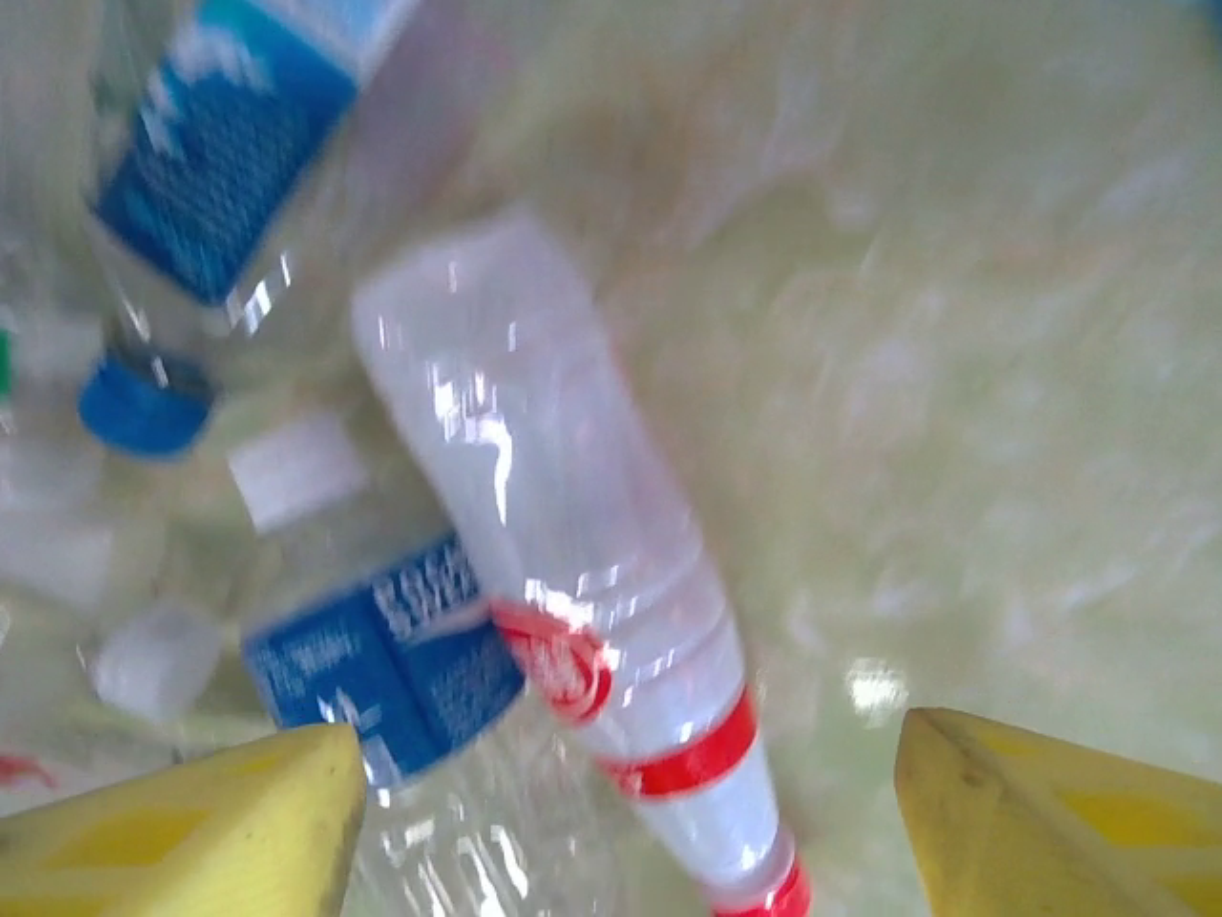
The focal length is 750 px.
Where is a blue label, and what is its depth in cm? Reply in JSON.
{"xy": [243, 104], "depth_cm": 15.9}
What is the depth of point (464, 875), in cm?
24.5
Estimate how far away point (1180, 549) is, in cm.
20.1
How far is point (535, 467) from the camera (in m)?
0.167
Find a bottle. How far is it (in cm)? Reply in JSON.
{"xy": [478, 333], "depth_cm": 16.3}
